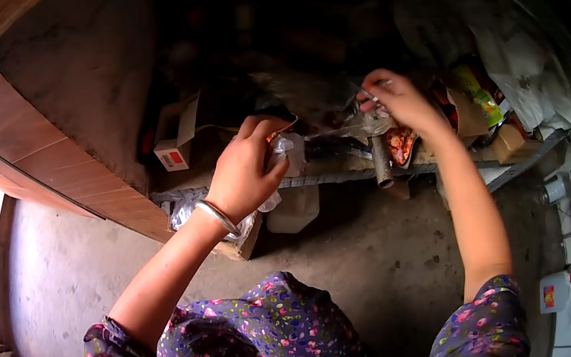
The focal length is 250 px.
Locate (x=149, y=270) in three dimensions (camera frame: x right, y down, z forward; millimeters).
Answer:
(-161, 108, 246)

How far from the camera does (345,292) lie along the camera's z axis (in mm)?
740

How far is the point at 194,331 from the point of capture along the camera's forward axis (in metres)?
0.401

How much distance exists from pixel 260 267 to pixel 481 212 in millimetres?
673

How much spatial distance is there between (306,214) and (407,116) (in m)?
0.385

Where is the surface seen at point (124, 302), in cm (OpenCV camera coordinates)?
(-19.3, 14.8, 22.3)

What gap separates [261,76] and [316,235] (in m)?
0.580

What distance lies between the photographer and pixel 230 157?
0.289 metres

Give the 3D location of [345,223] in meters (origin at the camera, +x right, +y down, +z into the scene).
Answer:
(0.213, 0.155, 0.842)

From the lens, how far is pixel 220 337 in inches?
16.98

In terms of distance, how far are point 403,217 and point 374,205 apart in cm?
12.5

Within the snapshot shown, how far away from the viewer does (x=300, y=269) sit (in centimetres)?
76.9

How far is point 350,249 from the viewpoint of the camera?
802 millimetres

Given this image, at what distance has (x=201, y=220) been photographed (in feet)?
0.857

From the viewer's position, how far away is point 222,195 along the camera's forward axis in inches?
10.86

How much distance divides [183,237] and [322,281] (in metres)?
0.616

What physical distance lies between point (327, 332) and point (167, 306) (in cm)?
28.6

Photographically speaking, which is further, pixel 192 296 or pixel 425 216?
pixel 425 216

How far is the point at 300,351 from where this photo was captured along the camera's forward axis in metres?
0.359
